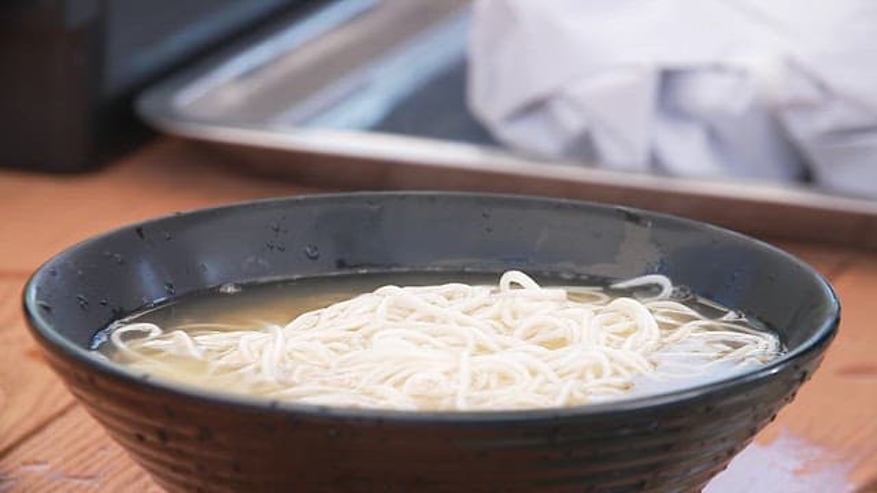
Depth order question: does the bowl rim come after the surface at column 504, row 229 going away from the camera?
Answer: No
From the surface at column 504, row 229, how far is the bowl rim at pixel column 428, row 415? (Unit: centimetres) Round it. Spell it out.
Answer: Twenty-one centimetres
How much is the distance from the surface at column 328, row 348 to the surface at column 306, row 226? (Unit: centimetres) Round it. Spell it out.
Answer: Ten centimetres
